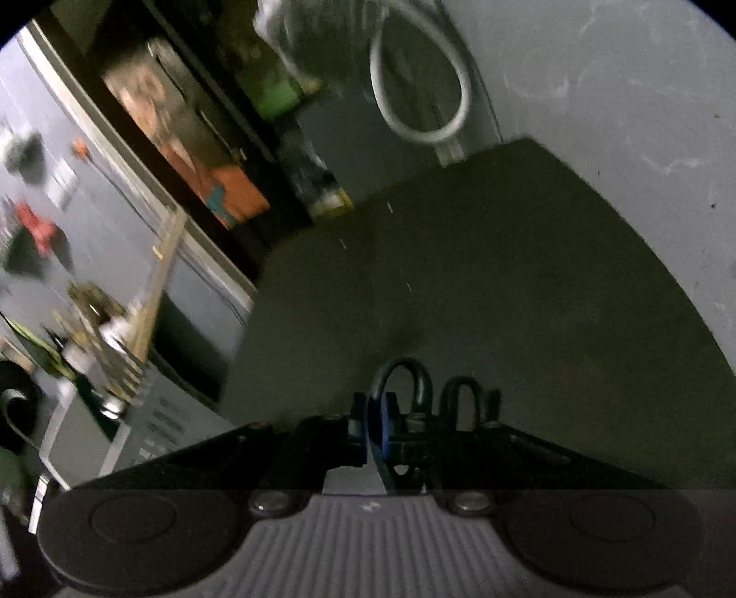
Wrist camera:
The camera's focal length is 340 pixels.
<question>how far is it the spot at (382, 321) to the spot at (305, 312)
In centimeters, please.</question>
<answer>The distance is about 12.3 cm.</answer>
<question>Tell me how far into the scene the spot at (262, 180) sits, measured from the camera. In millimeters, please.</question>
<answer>Its depth is about 1550 mm.</answer>
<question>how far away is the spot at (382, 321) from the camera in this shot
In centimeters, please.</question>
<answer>The spot at (382, 321) sits about 32.8 cm away.</answer>
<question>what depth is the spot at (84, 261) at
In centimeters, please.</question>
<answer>89.5 cm from the camera.</answer>
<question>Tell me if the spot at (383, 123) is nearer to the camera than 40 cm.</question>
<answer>no</answer>
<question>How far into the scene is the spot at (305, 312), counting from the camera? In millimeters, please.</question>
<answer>Approximately 410 mm.</answer>
